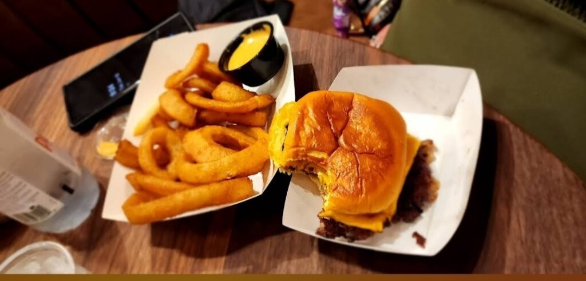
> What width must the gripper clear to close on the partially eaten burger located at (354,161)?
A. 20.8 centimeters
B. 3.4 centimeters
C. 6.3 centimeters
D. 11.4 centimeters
D. 11.4 centimeters
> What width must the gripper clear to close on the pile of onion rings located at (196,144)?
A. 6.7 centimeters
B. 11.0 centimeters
B. 11.0 centimeters
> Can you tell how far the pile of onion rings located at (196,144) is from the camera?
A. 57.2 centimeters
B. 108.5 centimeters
A. 57.2 centimeters
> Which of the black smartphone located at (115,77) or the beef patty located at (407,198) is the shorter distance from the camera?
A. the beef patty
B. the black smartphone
A. the beef patty
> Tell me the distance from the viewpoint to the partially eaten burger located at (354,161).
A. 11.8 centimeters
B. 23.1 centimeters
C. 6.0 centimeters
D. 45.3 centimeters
D. 45.3 centimeters
